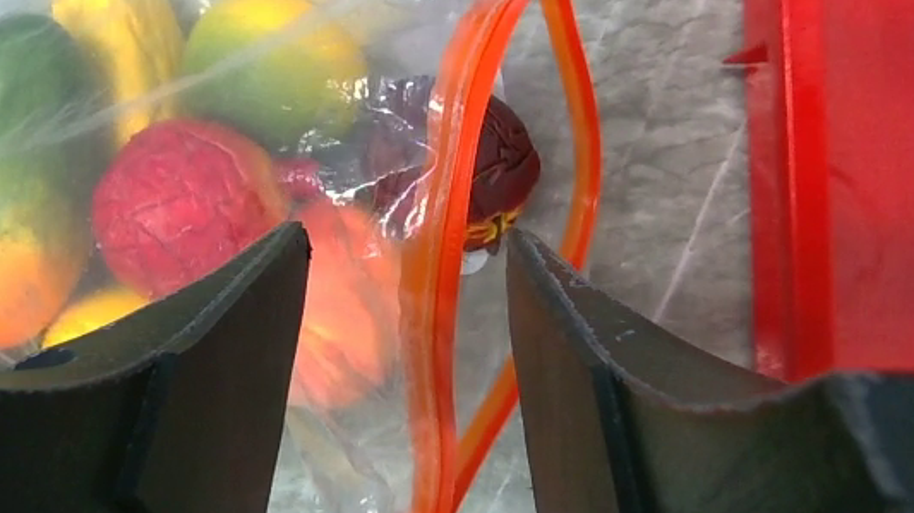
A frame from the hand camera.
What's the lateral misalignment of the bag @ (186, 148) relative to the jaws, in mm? Left: 78 mm.
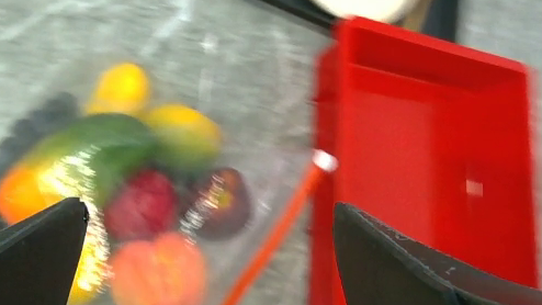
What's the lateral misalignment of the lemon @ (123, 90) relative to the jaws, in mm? Left: 83 mm.
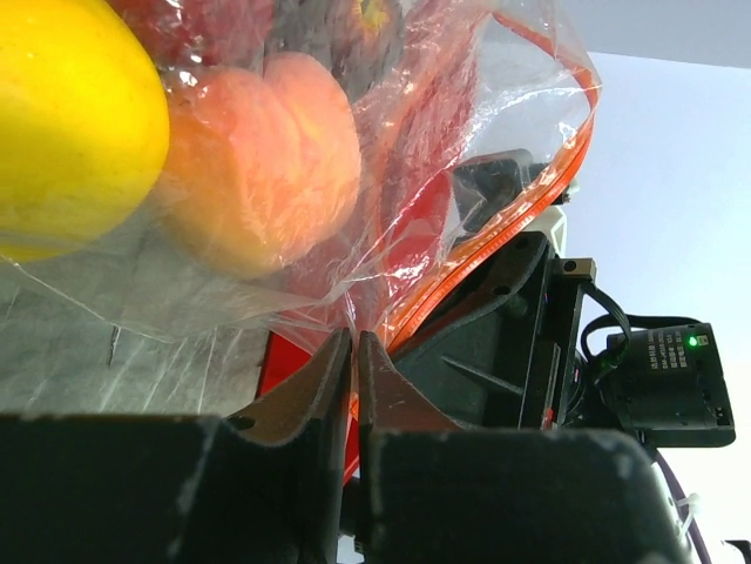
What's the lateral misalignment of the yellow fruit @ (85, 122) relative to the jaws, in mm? Left: 48 mm.
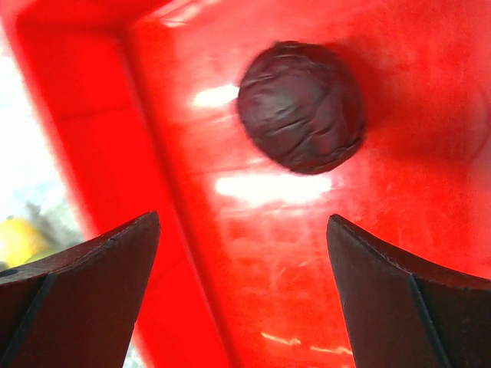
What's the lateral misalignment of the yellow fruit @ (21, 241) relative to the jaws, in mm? Left: 286 mm.
